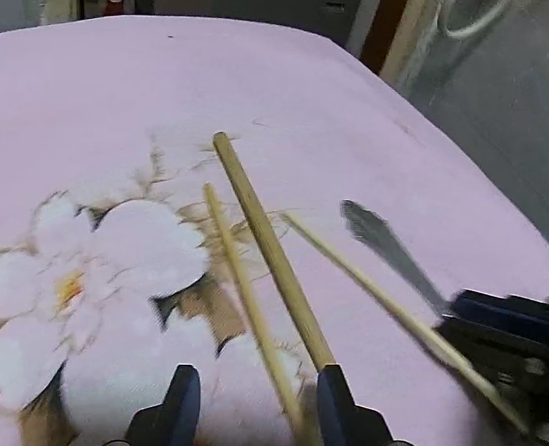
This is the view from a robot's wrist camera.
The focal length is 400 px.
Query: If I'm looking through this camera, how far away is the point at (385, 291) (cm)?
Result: 17.0
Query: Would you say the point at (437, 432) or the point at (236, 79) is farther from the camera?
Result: point at (236, 79)
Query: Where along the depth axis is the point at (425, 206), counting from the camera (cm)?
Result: 22.0
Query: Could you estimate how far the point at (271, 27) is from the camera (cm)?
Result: 37.3
